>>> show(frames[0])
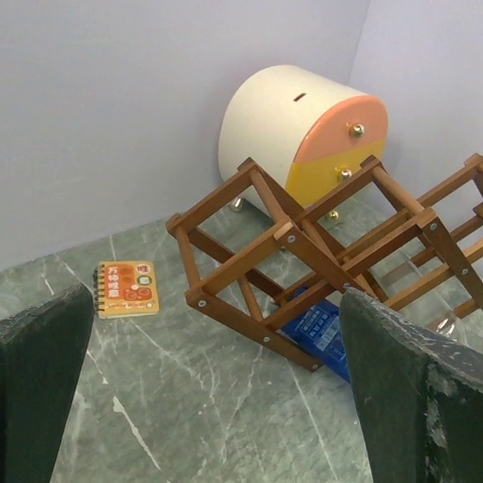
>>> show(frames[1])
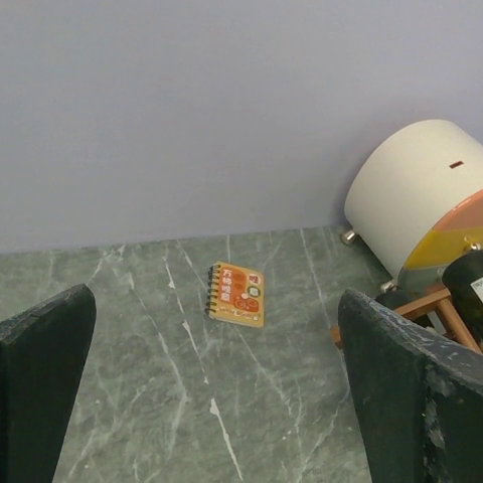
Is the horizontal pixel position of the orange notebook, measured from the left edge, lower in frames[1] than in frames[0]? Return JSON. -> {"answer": "no"}
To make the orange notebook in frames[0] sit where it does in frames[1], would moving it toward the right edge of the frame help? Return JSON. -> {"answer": "yes"}
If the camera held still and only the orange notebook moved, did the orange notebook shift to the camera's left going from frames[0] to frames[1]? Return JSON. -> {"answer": "no"}
